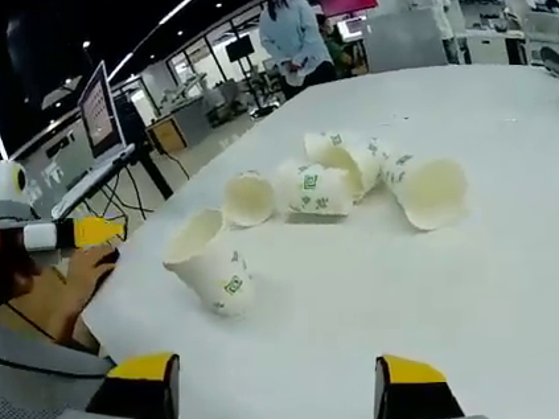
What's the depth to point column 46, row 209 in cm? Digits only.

436.2

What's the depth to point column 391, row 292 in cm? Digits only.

21.9

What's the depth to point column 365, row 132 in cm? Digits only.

52.2

